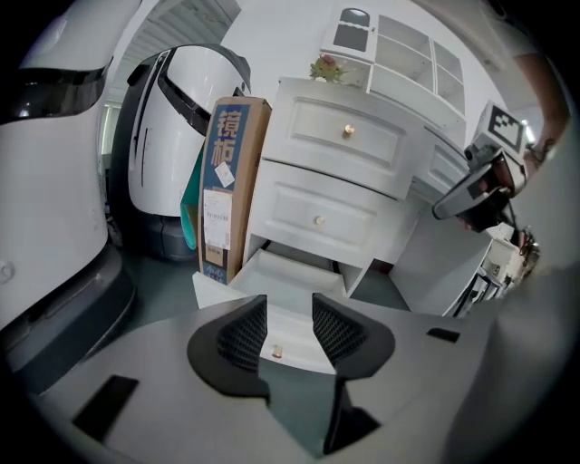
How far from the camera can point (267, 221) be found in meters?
0.390

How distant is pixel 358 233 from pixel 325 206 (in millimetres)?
119

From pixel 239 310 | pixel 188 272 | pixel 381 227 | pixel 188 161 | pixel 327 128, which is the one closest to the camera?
pixel 239 310

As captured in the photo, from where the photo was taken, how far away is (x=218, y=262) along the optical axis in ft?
1.499

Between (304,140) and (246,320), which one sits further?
(304,140)

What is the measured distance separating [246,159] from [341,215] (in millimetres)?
285

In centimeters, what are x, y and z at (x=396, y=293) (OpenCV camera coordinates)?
(79.9, 45.9, 81.5)

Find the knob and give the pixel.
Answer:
(277, 352)

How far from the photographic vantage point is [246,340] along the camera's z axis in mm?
81

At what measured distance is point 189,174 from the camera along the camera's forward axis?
1.407 ft

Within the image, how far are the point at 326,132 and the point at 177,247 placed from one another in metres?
0.671

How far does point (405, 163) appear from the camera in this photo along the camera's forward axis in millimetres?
255

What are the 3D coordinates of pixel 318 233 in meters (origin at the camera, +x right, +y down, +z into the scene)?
(0.082, 0.005, 0.374)

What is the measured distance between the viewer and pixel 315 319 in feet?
0.335

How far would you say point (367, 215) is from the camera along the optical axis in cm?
33.1

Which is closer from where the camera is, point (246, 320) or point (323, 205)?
point (246, 320)

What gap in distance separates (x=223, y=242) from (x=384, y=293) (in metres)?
1.030

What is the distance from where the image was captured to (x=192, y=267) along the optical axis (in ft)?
1.825
